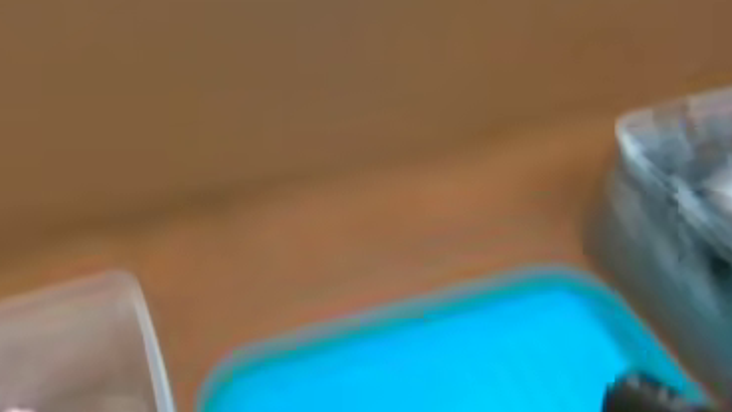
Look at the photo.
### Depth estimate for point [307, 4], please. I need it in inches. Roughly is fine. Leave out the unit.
20

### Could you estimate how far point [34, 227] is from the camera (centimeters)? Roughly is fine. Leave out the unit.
54

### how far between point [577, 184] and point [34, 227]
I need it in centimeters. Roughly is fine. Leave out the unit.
49

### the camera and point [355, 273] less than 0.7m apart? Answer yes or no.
Yes.

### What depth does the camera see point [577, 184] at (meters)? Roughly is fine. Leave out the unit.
0.61

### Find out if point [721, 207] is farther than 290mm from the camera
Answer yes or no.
Yes.

